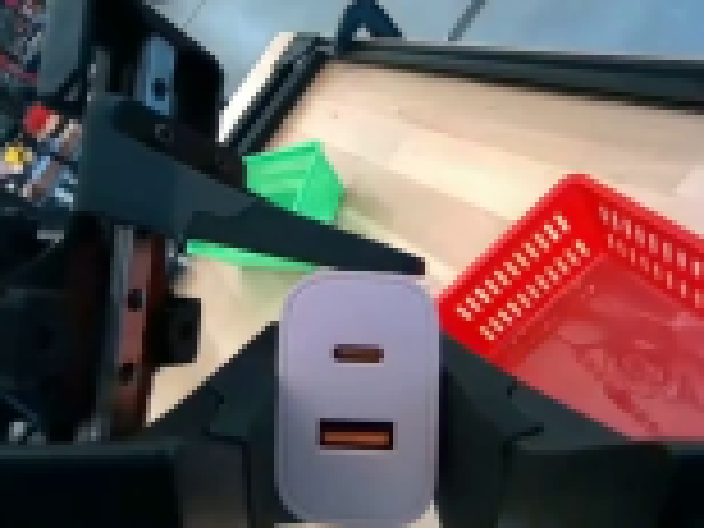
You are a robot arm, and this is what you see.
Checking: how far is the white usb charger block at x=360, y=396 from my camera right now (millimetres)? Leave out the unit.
80

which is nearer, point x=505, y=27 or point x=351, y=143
point x=351, y=143

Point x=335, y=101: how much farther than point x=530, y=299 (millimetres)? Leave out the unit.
259

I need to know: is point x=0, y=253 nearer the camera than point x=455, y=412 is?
no

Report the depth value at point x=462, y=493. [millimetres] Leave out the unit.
76

